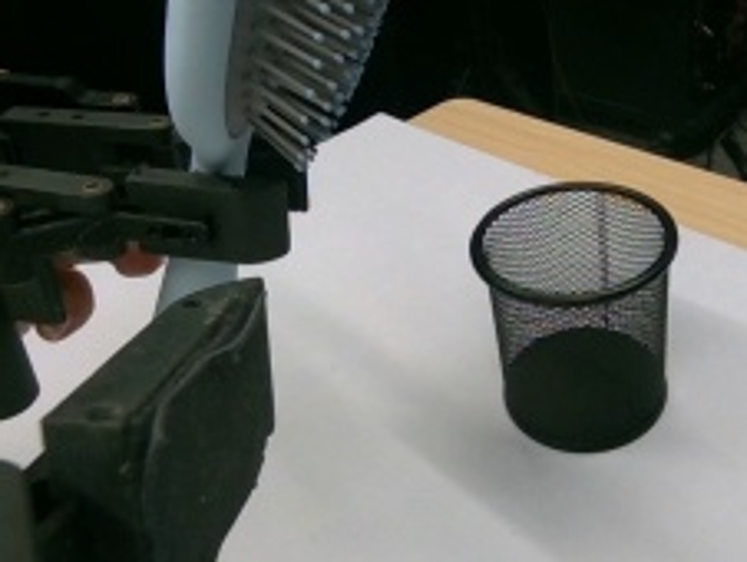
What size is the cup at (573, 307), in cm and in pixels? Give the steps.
Physical span: about 12.8 cm
Endpoints: (573, 183), (573, 451)
Span in the image = 451 - 183 = 268 px
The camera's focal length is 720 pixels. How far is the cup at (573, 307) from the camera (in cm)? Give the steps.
Distance from the camera = focal length * physical span / span in the image = 720 * 12.8 / 268 = 34.4 cm
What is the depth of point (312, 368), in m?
0.414
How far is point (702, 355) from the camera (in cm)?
37.9
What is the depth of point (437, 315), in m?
0.435
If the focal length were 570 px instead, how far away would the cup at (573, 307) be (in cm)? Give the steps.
Distance from the camera = focal length * physical span / span in the image = 570 * 12.8 / 268 = 27.2 cm
